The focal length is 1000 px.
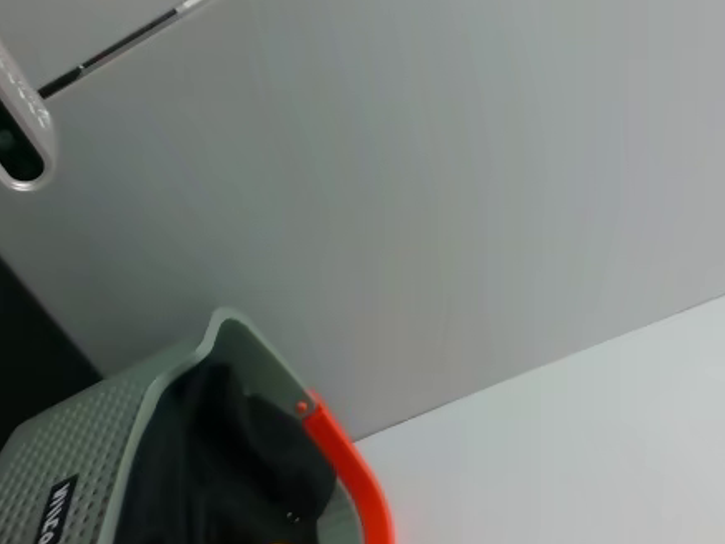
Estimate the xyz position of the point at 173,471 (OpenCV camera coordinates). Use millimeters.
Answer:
(-112, 119, 597)

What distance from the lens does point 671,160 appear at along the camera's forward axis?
28.65 inches

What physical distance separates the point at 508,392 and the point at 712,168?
243 mm

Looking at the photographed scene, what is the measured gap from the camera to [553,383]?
2.671 feet

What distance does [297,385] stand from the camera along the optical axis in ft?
2.528

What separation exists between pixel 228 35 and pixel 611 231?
317mm

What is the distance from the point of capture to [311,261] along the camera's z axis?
79.9 cm

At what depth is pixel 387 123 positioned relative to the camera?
0.733 meters

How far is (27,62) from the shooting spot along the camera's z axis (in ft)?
2.409

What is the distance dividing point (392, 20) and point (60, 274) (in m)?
0.348

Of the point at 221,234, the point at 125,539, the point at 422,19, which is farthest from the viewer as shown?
the point at 221,234

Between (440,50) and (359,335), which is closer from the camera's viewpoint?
(440,50)

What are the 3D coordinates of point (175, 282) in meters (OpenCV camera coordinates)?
(-0.153, 0.009, 0.822)

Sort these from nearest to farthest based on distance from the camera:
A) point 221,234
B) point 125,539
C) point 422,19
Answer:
point 125,539 < point 422,19 < point 221,234

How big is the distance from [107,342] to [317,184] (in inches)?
9.64

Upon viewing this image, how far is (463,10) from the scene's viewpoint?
68.6 cm

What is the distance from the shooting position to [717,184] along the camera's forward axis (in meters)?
0.734

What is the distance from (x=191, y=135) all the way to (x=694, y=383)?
1.359ft

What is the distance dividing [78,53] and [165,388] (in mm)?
257

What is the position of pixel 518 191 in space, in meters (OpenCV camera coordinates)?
(0.116, -0.060, 0.751)

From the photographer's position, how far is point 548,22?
2.246 feet

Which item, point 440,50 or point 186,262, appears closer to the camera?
point 440,50

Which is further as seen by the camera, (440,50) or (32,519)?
(440,50)
